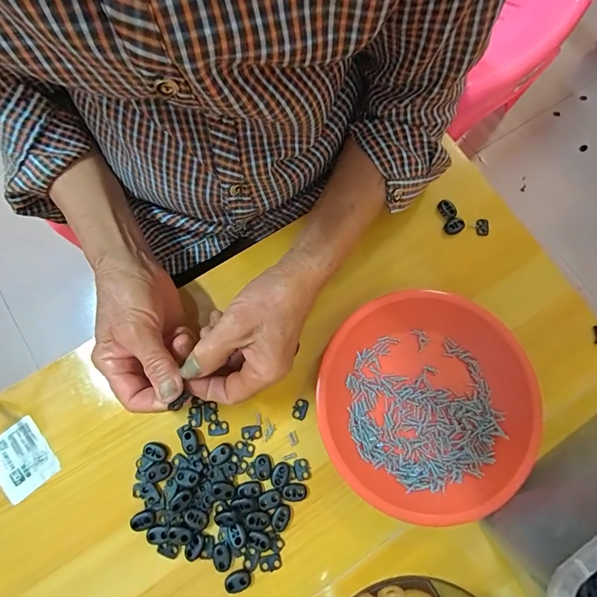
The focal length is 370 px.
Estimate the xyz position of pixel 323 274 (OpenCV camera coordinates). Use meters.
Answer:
(0.020, -0.019, 0.283)

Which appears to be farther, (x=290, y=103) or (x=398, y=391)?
(x=398, y=391)

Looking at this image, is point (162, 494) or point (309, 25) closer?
point (309, 25)

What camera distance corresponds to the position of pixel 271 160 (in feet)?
0.983

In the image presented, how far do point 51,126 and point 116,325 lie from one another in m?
0.189

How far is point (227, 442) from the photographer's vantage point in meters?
0.333

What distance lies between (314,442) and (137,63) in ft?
1.007

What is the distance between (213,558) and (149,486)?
0.268 ft

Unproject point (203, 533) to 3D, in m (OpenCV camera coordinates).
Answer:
(-0.081, 0.201, 0.314)

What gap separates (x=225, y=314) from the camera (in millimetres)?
263

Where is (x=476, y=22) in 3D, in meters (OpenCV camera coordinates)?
(0.113, -0.175, 0.232)

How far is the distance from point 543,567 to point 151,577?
29.7cm

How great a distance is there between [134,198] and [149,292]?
14.7 cm

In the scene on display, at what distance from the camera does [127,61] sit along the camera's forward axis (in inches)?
7.27

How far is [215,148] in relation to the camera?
0.964 feet

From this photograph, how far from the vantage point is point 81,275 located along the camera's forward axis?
1048 mm

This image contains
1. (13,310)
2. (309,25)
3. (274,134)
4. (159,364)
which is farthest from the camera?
(13,310)

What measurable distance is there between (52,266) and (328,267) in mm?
999

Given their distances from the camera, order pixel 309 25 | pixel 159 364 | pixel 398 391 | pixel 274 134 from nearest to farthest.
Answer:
pixel 309 25, pixel 159 364, pixel 274 134, pixel 398 391

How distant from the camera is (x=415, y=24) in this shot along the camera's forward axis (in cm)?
22.8

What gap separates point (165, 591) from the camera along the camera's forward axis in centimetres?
30.8

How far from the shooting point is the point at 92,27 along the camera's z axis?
0.173 meters

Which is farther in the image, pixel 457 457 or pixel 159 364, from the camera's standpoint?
pixel 457 457
